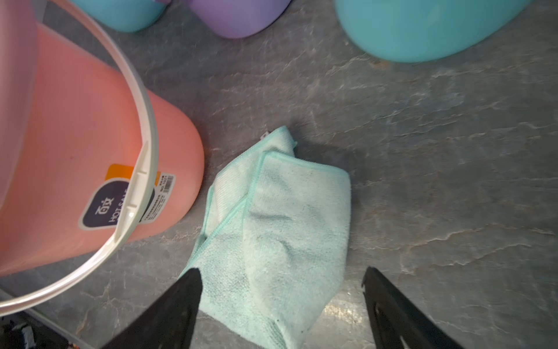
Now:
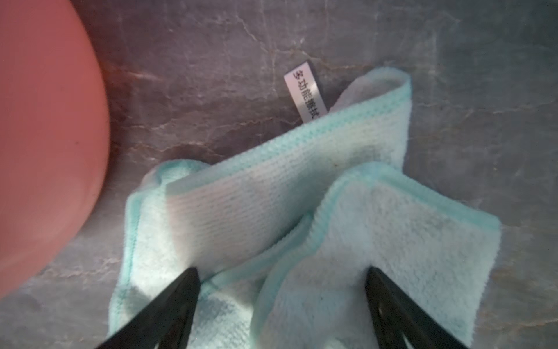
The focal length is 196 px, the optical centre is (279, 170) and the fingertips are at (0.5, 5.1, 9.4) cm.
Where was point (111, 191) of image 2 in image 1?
[201, 194]
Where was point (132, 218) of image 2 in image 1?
[207, 201]
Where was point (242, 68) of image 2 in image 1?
[246, 139]
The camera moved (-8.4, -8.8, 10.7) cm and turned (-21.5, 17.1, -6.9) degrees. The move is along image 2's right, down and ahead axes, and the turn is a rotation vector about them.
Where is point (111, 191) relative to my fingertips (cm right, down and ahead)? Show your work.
Same point in image 1: (201, 194)
Lens distortion: small
Corrected for the turn = (201, 194) rotated by (21.5, -17.1, 6.9) degrees = (118, 100)
Parallax in y = 100 - 191 = -91 px
Pixels from centre = 100 - 170 = -70 px
Depth = (focal length * move down - pixels from centre * move ahead) / parallax = (196 * (-8.8) - (-70) * 10.7) / (-91) = (-1724.8 - (-749)) / (-91) = -975.8 / (-91) = 10.7 cm
Right of the camera = (x - centre x) * depth / focal length = (111 - 279) * 10.7 / 196 = -9.2 cm
Down from the camera = (y - centre y) * depth / focal length = (191 - 170) * 10.7 / 196 = 1.1 cm
From the fingertips = (right, down, depth) - fingertips = (-9.2, 1.1, 10.7) - (0.5, 5.1, 9.4) = (-9.7, -4.0, 1.3) cm
Between the fingers? no
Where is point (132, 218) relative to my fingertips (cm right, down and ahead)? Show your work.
Same point in image 1: (207, 201)
Lens distortion: small
Corrected for the turn = (207, 201) rotated by (21.5, -17.1, 6.9) degrees = (128, 110)
Parallax in y = 110 - 218 = -108 px
Pixels from centre = 110 - 170 = -60 px
Depth = (focal length * move down - pixels from centre * move ahead) / parallax = (196 * (-8.8) - (-60) * 10.7) / (-108) = (-1724.8 - (-642)) / (-108) = -1082.8 / (-108) = 10.0 cm
Right of the camera = (x - centre x) * depth / focal length = (132 - 279) * 10.0 / 196 = -7.5 cm
Down from the camera = (y - centre y) * depth / focal length = (218 - 170) * 10.0 / 196 = 2.4 cm
From the fingertips = (right, down, depth) - fingertips = (-7.5, 2.4, 10.0) - (0.5, 5.1, 9.4) = (-8.0, -2.7, 0.6) cm
Between the fingers? no
